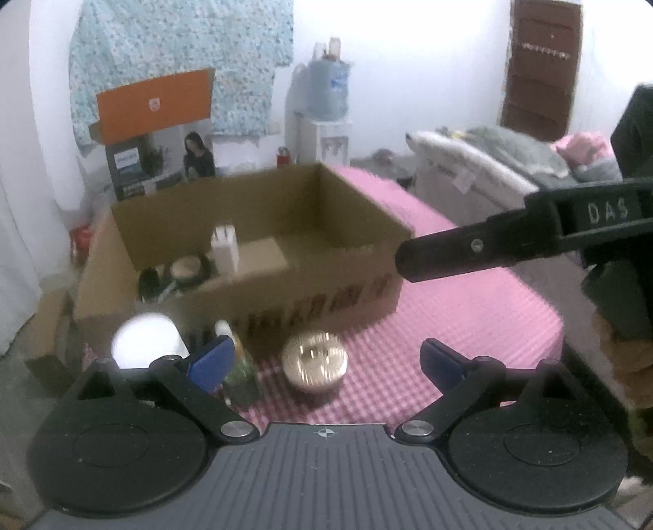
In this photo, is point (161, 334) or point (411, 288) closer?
point (161, 334)

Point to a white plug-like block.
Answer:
[225,245]

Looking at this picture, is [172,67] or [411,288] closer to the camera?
[411,288]

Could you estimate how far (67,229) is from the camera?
974 mm

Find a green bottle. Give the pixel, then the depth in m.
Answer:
[241, 375], 0.225 m

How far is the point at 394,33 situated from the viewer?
1.58m

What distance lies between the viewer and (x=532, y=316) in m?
0.35

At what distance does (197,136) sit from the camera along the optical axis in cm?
101.7

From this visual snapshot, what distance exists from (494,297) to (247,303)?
13.05 inches

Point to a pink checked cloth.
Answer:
[469, 318]

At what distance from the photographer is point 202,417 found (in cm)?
6.4

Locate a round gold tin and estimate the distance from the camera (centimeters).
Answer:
[314, 361], 25.1 centimeters

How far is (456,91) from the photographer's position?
2.05 metres

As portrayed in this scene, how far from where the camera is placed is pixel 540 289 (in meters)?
0.57

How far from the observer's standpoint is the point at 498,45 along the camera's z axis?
1916mm

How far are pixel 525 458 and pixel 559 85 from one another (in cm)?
297.2

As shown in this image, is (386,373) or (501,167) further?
(501,167)

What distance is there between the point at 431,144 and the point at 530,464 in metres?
0.86

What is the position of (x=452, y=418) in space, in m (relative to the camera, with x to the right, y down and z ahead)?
(0.031, 0.036, 0.065)

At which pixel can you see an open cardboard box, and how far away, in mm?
(306,294), 266 mm

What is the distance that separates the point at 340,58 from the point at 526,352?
6.185 ft

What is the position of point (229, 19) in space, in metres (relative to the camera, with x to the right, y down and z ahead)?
(-0.527, -1.356, 1.168)

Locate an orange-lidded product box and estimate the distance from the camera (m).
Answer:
(155, 106), 0.842 m
